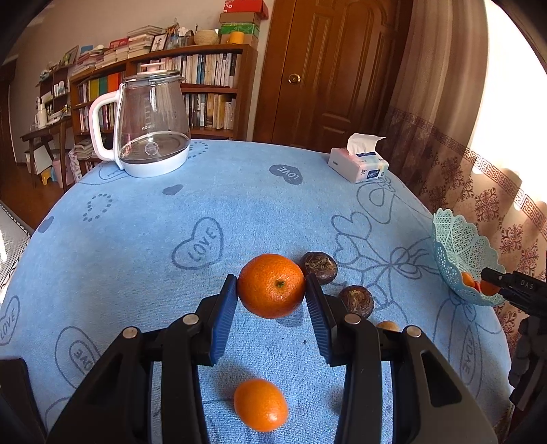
Would you mind estimating how wide the orange @ (271, 285) is?
approximately 3.9 centimeters

How far from the orange @ (271, 285) is the counter @ (137, 219)?
approximately 23.1 centimeters

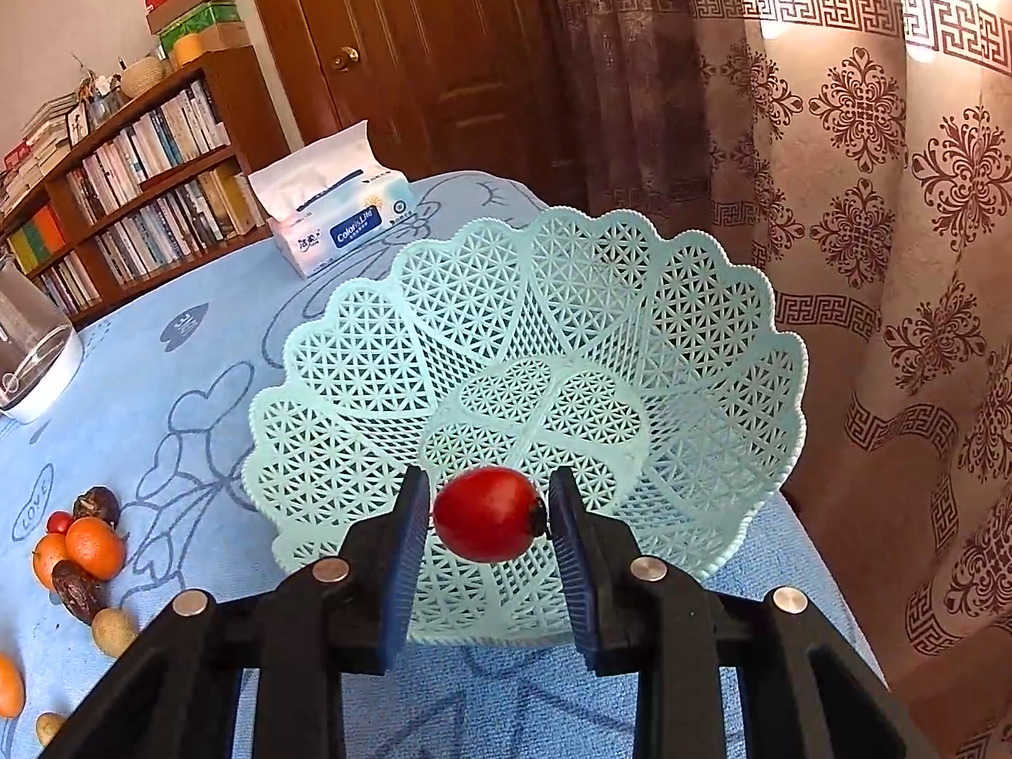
Would you mind estimating how wide the small red tomato @ (487, 513) is?
approximately 2.7 centimeters

How far from the pale green lattice basket @ (567, 321) is the small red tomato @ (487, 513)?
approximately 15.4 centimeters

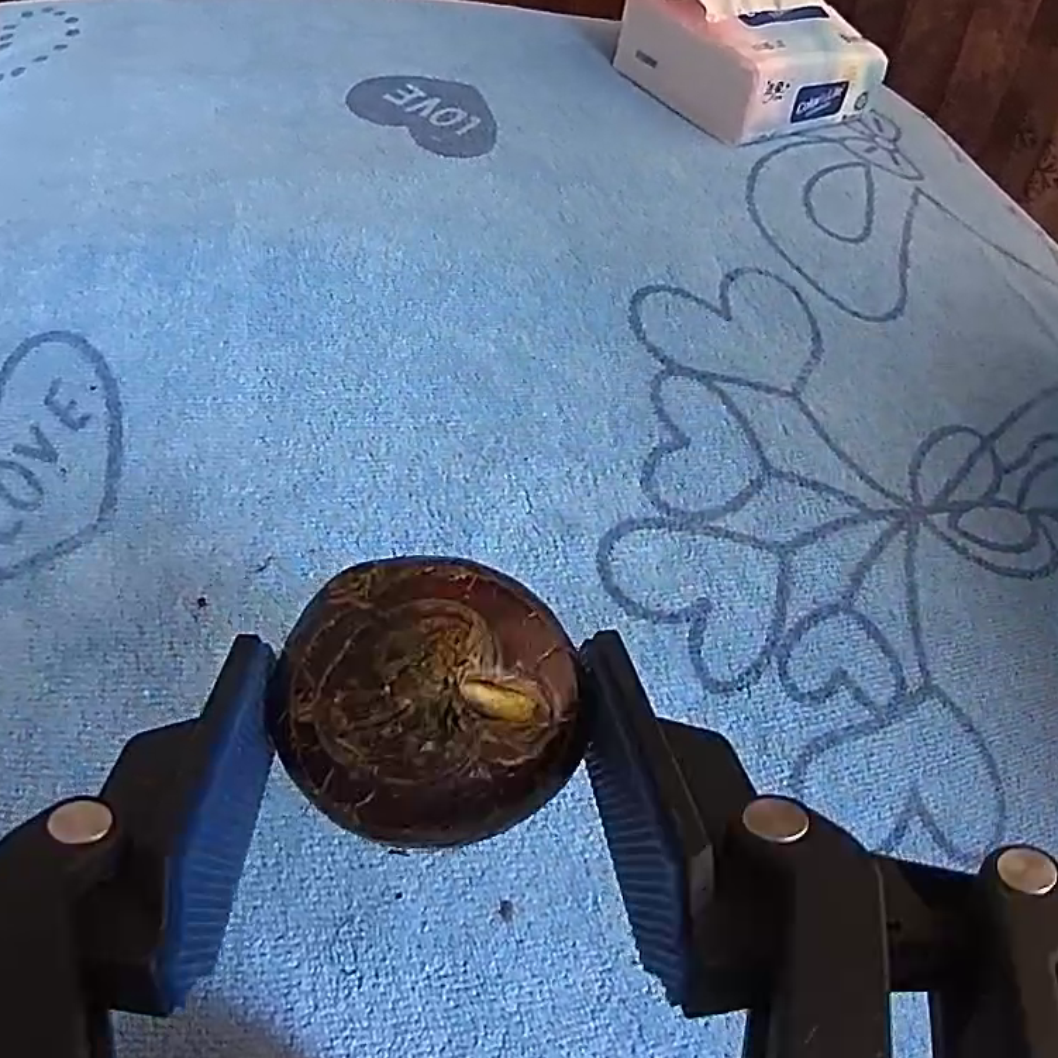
Would you mind estimating how wide the dark brown round fruit @ (430, 717) is?
approximately 4.1 centimeters

How far from the dark brown round fruit @ (430, 717) is the tissue pack @ (747, 55)?
approximately 35.8 centimeters

